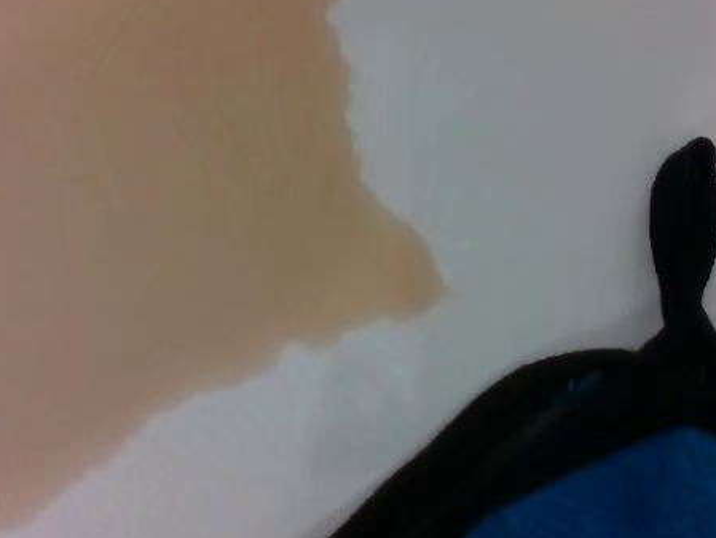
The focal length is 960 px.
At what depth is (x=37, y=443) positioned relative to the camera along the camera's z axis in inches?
6.49

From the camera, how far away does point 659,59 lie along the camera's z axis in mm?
187

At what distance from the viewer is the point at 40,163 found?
6.85 inches

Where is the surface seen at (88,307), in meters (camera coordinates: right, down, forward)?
(-0.047, 0.007, 0.170)

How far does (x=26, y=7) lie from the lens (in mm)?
179

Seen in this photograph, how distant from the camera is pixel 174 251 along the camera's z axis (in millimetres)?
173

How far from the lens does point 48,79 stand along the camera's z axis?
0.18 meters

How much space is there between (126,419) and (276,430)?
2.6 cm

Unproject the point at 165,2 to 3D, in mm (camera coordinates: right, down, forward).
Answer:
(-36, -50, 181)

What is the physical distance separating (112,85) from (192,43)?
0.054 ft

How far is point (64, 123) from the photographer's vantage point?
0.18 metres

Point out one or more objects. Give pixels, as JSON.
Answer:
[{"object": "brown water stains", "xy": [80, 201]}]

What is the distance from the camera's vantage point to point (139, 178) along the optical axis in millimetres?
175

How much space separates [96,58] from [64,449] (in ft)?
0.23

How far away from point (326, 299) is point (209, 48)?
0.05 m
